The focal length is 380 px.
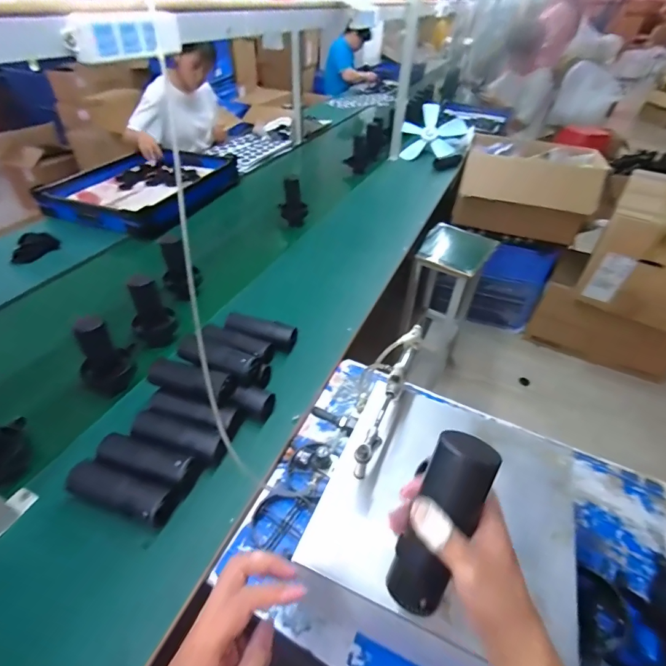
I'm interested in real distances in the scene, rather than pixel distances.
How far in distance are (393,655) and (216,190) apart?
1502mm

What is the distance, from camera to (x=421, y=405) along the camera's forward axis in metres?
0.60

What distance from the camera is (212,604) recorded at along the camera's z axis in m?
0.32

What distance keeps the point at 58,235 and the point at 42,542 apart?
3.229 ft

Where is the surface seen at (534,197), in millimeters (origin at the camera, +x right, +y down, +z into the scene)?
(902, -605, 1714)

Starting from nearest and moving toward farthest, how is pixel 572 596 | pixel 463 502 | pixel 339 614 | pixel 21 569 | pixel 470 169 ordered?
pixel 463 502 < pixel 572 596 < pixel 339 614 < pixel 21 569 < pixel 470 169

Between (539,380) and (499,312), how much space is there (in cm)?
45.9

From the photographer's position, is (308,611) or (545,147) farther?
(545,147)

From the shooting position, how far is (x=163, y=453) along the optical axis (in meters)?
0.63

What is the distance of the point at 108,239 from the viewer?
121.0 cm

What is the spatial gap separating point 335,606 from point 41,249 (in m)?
1.25

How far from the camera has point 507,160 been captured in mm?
1693

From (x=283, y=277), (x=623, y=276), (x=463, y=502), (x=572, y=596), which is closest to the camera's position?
(x=463, y=502)

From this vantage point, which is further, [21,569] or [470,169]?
[470,169]

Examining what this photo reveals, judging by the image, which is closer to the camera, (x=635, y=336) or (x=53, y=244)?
(x=53, y=244)

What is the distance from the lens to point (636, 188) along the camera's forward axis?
162.3 centimetres

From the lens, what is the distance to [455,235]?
160.2cm

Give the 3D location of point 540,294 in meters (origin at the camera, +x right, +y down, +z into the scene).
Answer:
(1.078, -0.200, 1.994)

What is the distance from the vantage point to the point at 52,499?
61.2 centimetres

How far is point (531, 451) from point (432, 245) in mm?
1146

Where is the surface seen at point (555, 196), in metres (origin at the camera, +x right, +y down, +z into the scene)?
(0.978, -0.598, 1.684)

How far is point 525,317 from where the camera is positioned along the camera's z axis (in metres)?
2.10

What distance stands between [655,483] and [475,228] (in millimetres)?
1443
